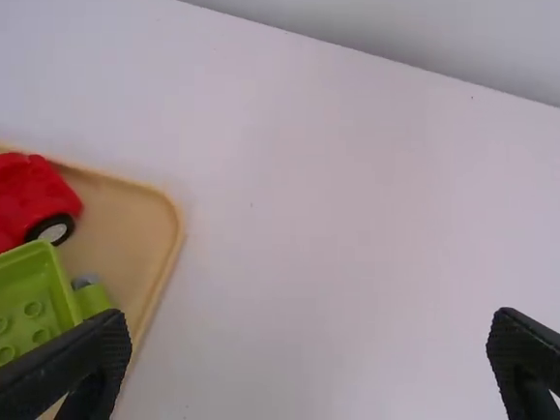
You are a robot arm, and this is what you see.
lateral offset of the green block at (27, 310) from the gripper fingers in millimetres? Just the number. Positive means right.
-152

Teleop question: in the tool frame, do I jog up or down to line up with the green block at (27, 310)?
down

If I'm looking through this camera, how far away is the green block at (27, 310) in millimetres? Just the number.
200

